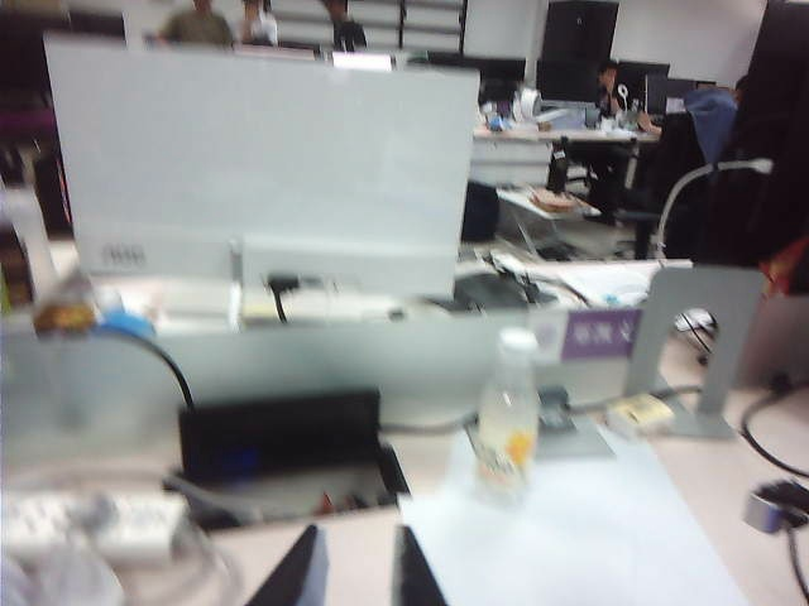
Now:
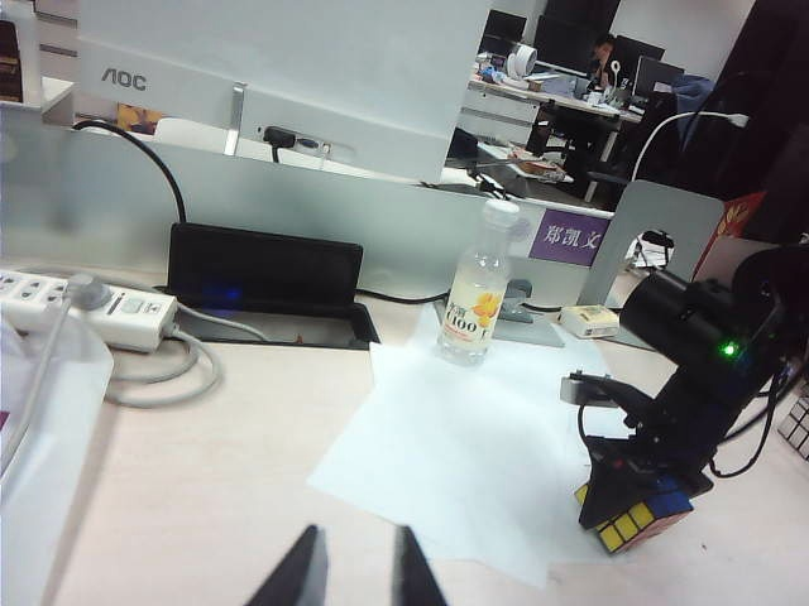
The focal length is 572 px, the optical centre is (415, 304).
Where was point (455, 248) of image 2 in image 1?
[478, 367]
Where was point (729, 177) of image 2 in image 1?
[764, 226]
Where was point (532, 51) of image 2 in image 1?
[536, 94]
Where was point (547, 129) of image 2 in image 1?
[565, 161]
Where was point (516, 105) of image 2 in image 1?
[529, 149]
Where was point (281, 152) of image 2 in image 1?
[285, 300]
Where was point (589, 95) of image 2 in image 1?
[601, 122]
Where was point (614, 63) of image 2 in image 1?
[621, 88]
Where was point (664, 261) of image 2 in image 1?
[711, 320]
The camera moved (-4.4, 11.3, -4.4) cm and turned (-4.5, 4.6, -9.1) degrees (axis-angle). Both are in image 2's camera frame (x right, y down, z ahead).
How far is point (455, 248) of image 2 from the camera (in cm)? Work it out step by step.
In image 1: (478, 367)
Lens distortion: small
Without the rotation = (478, 367) rotated by (4.5, -4.6, 9.1) degrees = (425, 327)
Disparity in y = 327 − 248 = 79 px
Pixels from centre = 327 − 304 = 23 px
Depth = (focal length × move down − pixels from centre × move ahead) ÷ disparity = (572 × 11.3 − 23 × (-4.4)) ÷ 79 = (6463.6 − (-101.2)) ÷ 79 = 6564.8 ÷ 79 = 83.1 cm
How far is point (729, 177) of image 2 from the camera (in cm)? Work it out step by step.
In image 1: (764, 226)
Lens distortion: small
Without the rotation = (764, 226) rotated by (4.5, -4.6, 9.1) degrees = (718, 235)
Disparity in y = 235 − 177 = 58 px
Pixels from centre = 235 − 304 = -69 px
Depth = (focal length × move down − pixels from centre × move ahead) ÷ disparity = (572 × 11.3 − (-69) × (-4.4)) ÷ 58 = (6463.6 − 303.6) ÷ 58 = 6160 ÷ 58 = 106.2 cm
